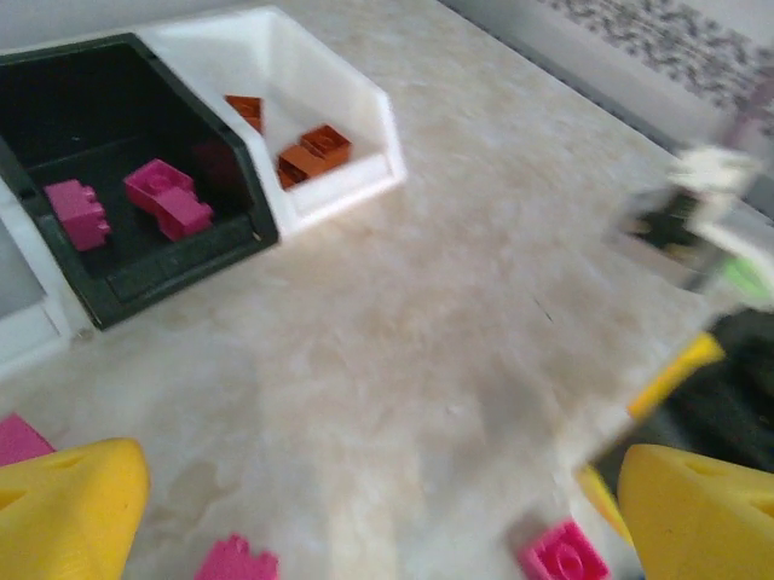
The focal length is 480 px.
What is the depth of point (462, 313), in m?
0.347
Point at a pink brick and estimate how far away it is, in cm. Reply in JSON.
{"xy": [565, 560], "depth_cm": 24.3}
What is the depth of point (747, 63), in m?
0.506
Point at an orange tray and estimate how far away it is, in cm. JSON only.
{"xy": [352, 181], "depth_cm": 34.8}
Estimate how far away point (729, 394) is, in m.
0.142
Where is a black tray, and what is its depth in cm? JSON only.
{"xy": [183, 272], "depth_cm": 28.1}
